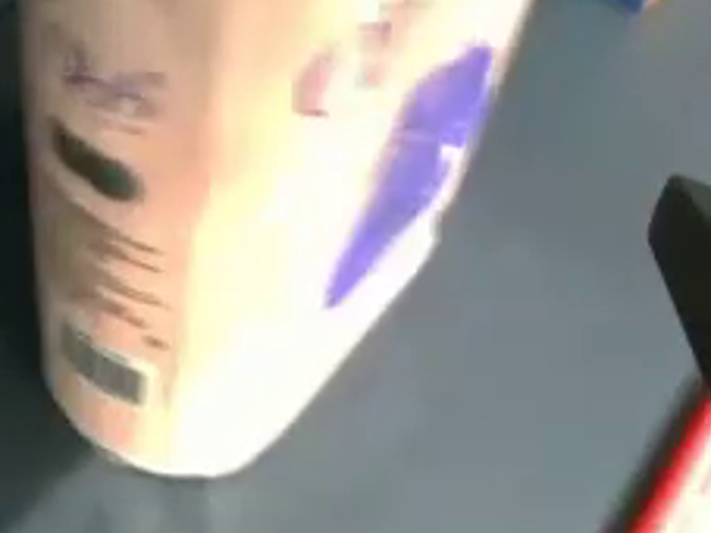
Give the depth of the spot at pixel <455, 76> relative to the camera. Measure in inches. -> It's about 10.1 inches away.
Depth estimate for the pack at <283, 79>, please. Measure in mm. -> The depth is 178 millimeters.
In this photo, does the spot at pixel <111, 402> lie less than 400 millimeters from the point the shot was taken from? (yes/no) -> Yes
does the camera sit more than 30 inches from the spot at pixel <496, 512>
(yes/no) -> No
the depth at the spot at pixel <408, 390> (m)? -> I'd say 0.348 meters.
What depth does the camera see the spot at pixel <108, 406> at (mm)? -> Roughly 274 millimeters.
